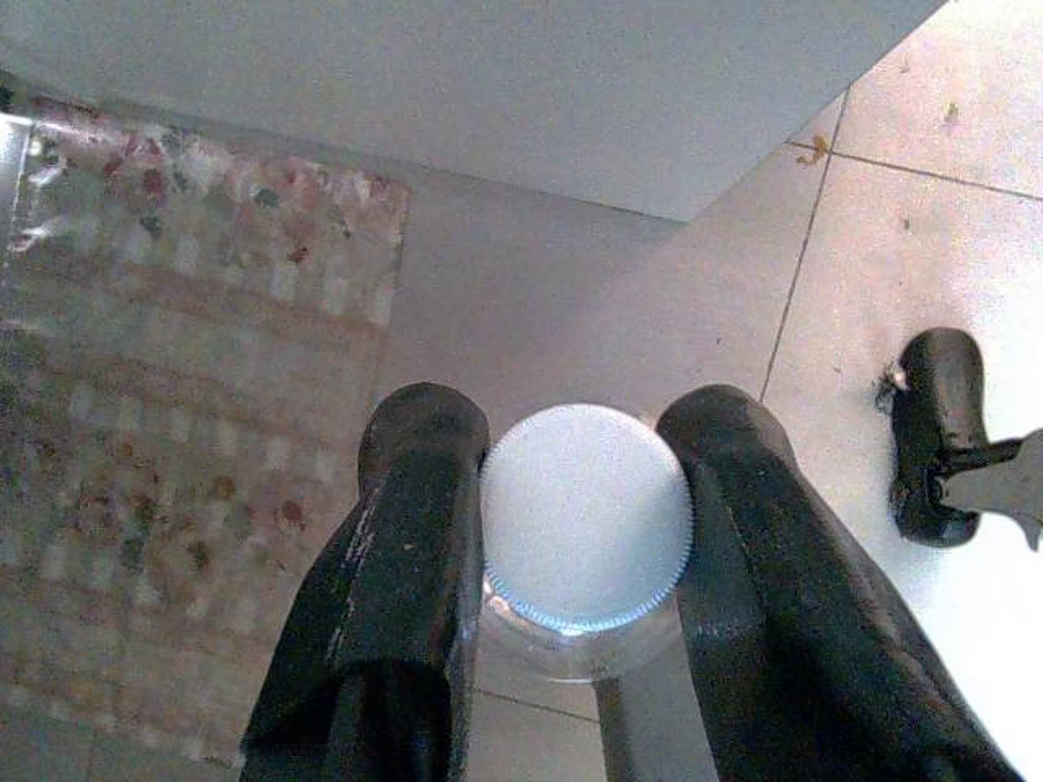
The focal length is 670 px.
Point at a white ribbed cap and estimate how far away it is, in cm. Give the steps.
Pixel: (584, 489)
Endpoints: (578, 404), (596, 630)
Size in pixels = sqrt((596 - 578)^2 + (630 - 404)^2) = 227 px
Actual size: about 2.9 cm
Distance = focal length * actual size / size in pixels = 670 * 2.9 / 227 = 8.6 cm
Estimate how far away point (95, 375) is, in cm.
67.0
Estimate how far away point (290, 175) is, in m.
0.64
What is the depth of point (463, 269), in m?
0.64
